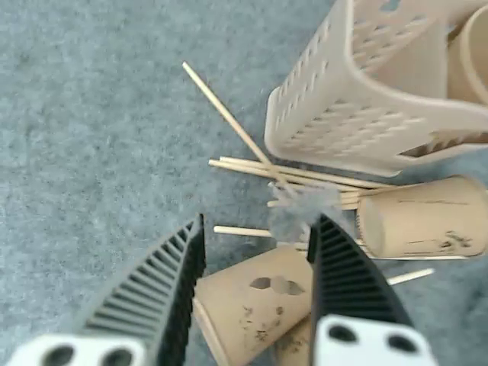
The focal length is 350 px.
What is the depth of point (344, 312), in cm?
8.6
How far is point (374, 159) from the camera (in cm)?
26.6
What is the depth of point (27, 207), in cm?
25.6
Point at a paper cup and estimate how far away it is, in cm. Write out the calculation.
Pixel: (393, 217)
Edges: (422, 184), (423, 255)
Span in the image = √((423 − 422)² + (255 − 184)²) = 71 px
Physical span ≈ 5.3 cm
Depth = focal length × physical span / span in the image = 350 × 5.3 / 71 = 26.1 cm
